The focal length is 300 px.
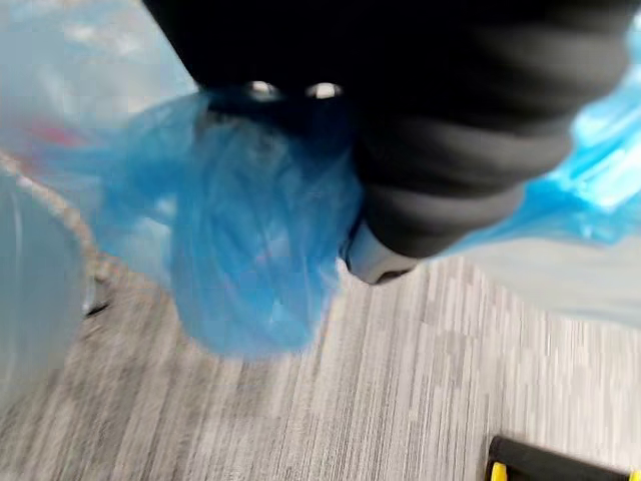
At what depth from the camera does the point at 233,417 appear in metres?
0.578

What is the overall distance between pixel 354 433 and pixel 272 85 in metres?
0.834

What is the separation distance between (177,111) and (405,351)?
91.4 cm

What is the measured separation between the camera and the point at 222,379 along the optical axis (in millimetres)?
573

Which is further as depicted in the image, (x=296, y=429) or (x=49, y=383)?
(x=296, y=429)

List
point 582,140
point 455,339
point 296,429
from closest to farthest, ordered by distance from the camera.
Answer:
point 582,140
point 296,429
point 455,339

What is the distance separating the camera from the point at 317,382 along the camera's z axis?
2.280 feet

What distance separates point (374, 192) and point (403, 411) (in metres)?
0.936

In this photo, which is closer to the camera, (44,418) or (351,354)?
(44,418)

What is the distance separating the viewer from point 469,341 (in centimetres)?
110.9

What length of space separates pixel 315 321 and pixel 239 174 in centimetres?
6.4

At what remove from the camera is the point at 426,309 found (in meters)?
0.967

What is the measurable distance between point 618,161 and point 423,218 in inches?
2.54

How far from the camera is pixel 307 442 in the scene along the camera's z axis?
0.667m

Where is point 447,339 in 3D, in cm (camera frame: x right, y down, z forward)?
(40.1, 30.7, 102.4)

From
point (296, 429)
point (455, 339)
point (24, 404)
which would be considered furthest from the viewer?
point (455, 339)

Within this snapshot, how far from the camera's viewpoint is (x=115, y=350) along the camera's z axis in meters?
0.489

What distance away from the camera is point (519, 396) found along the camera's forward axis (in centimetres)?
128.3

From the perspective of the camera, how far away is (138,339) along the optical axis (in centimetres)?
50.8

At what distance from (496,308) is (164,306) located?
1.250 metres

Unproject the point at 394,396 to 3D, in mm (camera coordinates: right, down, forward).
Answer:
(181, 410, 838)

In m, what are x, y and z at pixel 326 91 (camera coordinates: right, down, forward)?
(-0.001, -0.041, 0.078)

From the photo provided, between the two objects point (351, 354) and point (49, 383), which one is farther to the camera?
point (351, 354)
